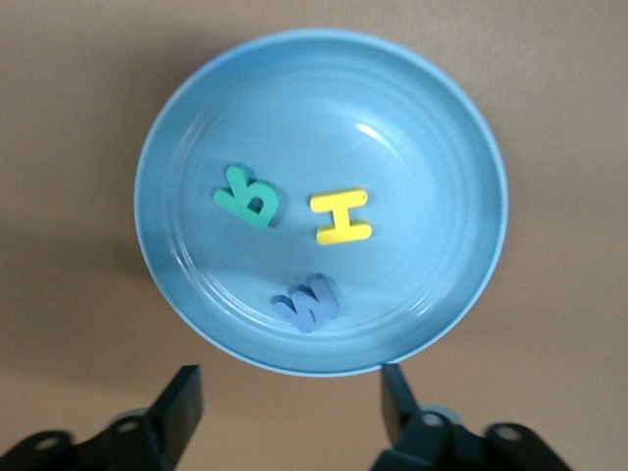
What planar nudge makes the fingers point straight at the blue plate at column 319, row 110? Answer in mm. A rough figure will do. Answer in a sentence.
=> To center the blue plate at column 319, row 110 on the tool axis, the gripper moves 13 mm to the right and 120 mm up.
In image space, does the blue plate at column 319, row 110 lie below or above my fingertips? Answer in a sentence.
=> The blue plate at column 319, row 110 appears above the fingertips in the shot.
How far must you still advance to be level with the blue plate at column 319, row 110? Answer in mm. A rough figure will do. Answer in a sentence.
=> The forward offset of the blue plate at column 319, row 110 from the gripper's fingertips along the gripper's axis is 45 mm.
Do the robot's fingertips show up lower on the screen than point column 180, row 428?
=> No.
